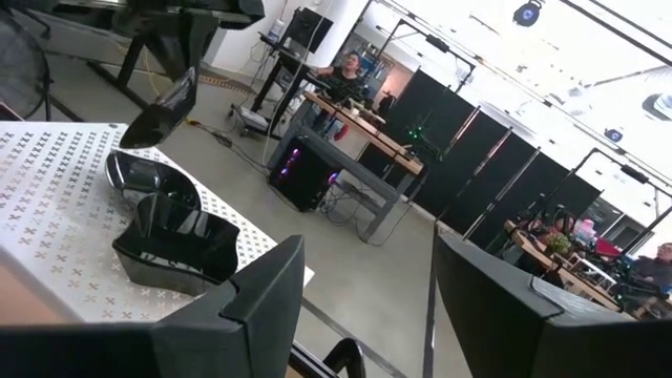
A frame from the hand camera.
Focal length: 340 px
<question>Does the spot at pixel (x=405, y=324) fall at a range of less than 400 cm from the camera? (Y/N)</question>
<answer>Y</answer>
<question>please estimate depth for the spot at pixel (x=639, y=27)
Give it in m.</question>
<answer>3.45 m</answer>
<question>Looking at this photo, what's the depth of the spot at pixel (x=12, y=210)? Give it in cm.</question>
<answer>25 cm</answer>
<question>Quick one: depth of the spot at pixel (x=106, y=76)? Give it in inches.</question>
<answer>115 in</answer>
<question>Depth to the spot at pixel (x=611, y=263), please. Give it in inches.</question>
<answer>129 in</answer>
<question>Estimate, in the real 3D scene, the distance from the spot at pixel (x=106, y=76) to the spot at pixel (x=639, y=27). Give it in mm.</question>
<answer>5165 mm</answer>
